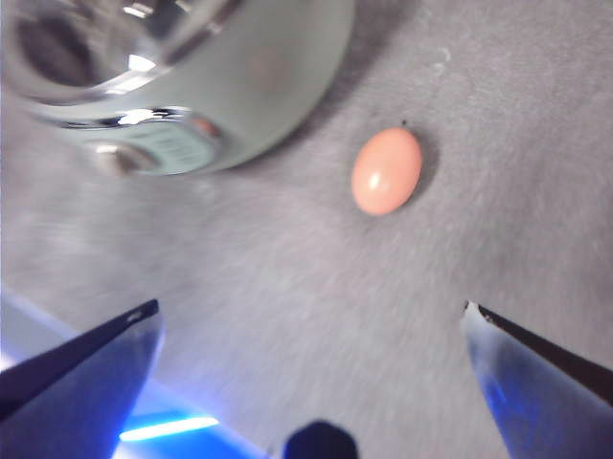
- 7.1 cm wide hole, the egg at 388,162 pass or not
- yes
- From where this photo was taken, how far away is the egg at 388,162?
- about 10.9 in
